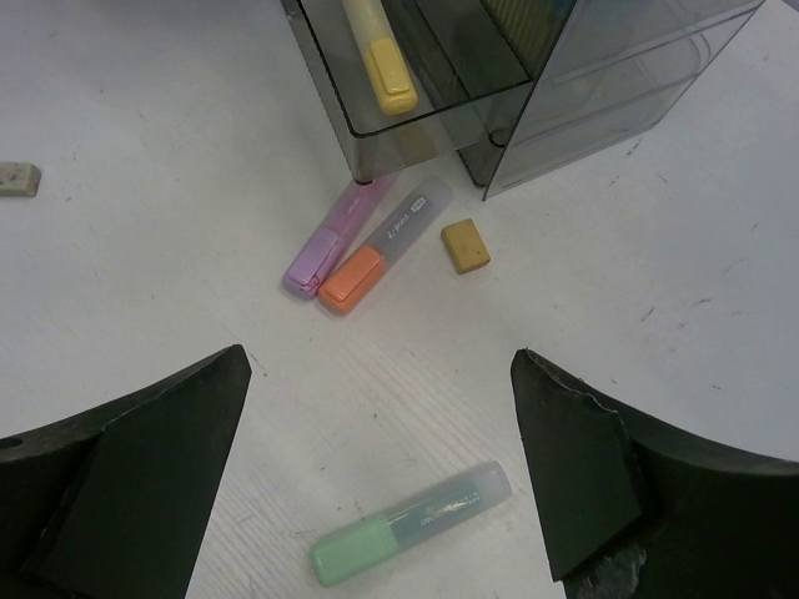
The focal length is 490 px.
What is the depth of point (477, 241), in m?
0.326
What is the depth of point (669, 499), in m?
0.064
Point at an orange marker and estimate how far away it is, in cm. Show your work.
Position in the image: (426, 202)
Edges: (372, 232), (399, 258)
Size in the image = √((399 - 372)² + (258 - 232)²) = 37 px
True size ≈ 2.5 cm
Depth = focal length × true size / size in the image = 490 × 2.5 / 37 = 33.1 cm
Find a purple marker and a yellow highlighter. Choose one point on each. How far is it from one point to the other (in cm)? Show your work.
Purple marker: at (358, 200), depth ≈ 32.9 cm
Yellow highlighter: at (378, 46), depth ≈ 29.0 cm
Gap across the image ≈ 8.5 cm
Depth gap = 32.9 - 29.0 = 3.9 cm
Total distance = √(gap across the image² + depth gap²) = √(8.5² + 3.9²) = 9.4 cm
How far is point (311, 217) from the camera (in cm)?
33.7
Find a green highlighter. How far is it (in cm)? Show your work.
Position in the image: (362, 545)
Edges: (314, 568), (505, 476)
Size in the image = √((505 - 314)² + (568 - 476)²) = 212 px
True size ≈ 11.9 cm
Depth = focal length × true size / size in the image = 490 × 11.9 / 212 = 27.5 cm
